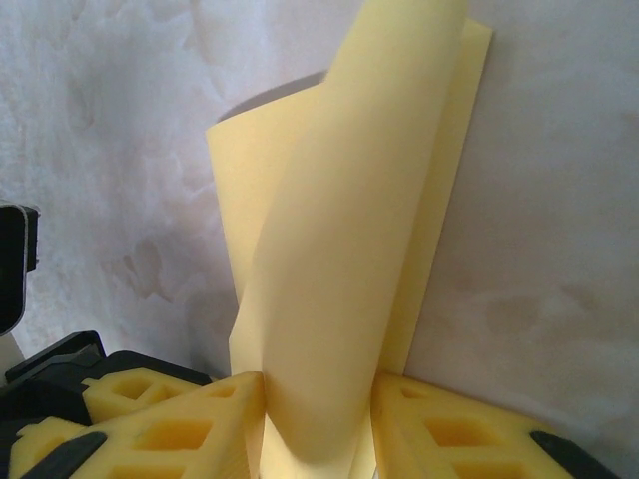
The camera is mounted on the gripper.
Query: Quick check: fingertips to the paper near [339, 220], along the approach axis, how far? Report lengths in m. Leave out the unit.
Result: 0.007
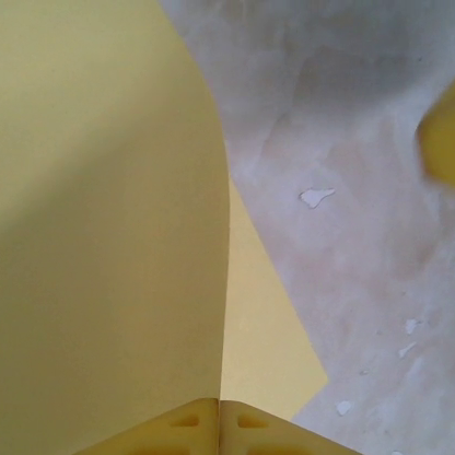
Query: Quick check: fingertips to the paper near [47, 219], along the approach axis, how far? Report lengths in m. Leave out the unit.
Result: 0.036
